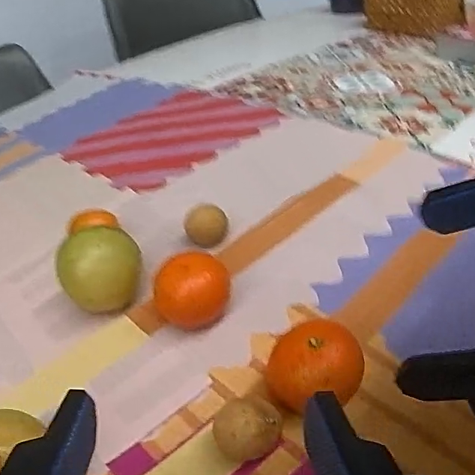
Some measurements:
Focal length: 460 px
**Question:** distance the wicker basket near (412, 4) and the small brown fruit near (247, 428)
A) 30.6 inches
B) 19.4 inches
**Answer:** A

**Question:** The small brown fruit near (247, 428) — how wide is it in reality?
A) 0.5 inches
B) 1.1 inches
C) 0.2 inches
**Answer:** B

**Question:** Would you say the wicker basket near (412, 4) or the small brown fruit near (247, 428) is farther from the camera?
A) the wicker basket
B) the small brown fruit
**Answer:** A

